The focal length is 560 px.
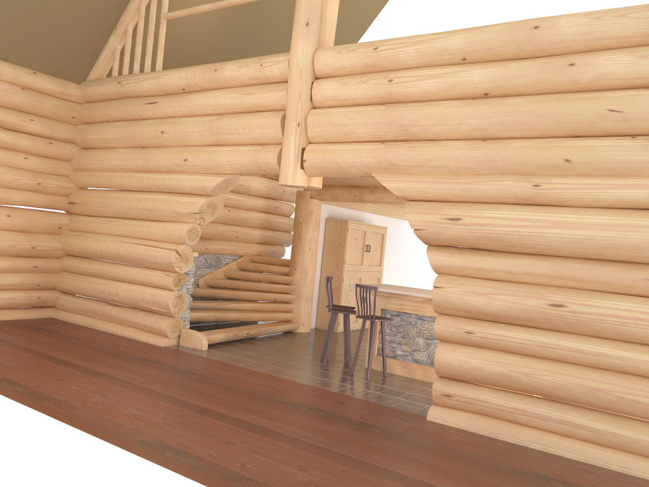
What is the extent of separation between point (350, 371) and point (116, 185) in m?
5.24

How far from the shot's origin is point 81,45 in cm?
1005

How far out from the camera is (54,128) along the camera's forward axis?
10.2m

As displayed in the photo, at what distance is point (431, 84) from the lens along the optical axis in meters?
6.65

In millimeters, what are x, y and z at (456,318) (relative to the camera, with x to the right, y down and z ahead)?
(1480, 845, 6325)

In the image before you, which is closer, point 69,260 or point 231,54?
point 69,260

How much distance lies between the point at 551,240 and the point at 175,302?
571 centimetres

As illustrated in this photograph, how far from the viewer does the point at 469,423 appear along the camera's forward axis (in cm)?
604

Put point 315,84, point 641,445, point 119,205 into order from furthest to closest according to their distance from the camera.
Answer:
point 119,205 → point 315,84 → point 641,445

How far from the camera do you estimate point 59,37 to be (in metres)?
9.72

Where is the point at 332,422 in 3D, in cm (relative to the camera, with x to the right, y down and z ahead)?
(8, 187, 586)

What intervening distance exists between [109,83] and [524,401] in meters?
8.56

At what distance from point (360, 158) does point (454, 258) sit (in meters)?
1.73

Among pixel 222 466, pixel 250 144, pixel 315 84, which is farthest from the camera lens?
pixel 250 144

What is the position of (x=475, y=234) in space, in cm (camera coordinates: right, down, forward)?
(164, -10, 614)

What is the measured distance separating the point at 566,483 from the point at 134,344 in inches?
253

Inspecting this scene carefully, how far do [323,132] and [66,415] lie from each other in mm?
4463

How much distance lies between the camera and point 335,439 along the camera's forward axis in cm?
535

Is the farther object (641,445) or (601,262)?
(601,262)

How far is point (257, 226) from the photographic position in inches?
486

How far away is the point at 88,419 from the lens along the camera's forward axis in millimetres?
5260

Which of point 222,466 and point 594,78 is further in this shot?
point 594,78

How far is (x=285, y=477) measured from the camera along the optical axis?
173 inches
